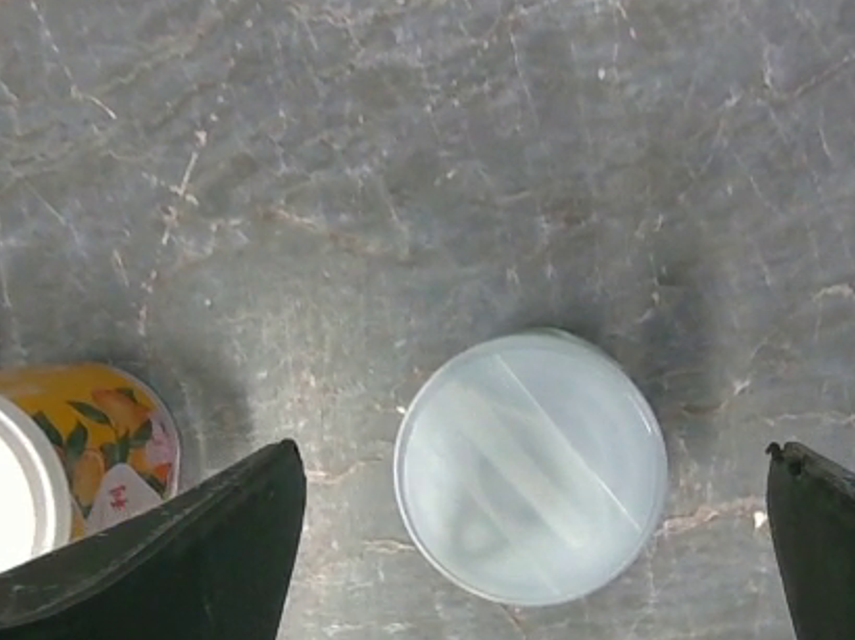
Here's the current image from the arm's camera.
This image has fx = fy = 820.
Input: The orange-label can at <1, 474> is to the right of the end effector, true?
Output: No.
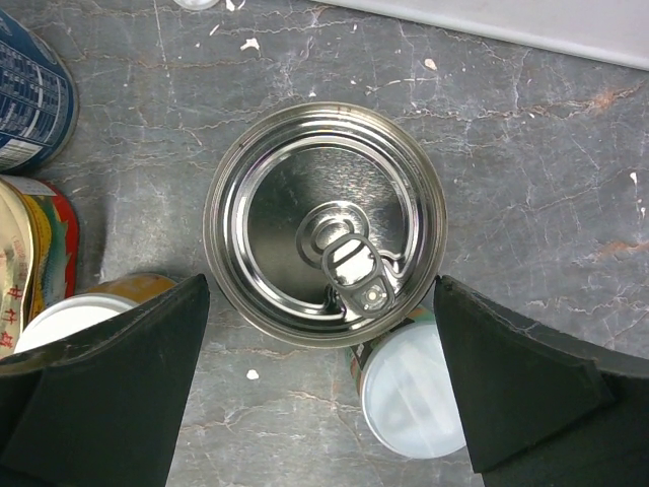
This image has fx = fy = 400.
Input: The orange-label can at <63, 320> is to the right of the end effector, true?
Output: No.
